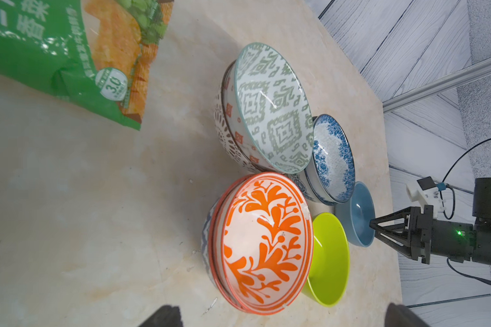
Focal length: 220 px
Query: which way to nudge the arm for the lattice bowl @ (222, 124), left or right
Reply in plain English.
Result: Pretty sure it's left.
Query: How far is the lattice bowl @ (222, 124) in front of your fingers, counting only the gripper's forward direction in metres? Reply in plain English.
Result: Around 0.132 metres forward.
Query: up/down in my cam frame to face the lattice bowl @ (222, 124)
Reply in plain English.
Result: Shift up, then it points at the lattice bowl @ (222, 124).
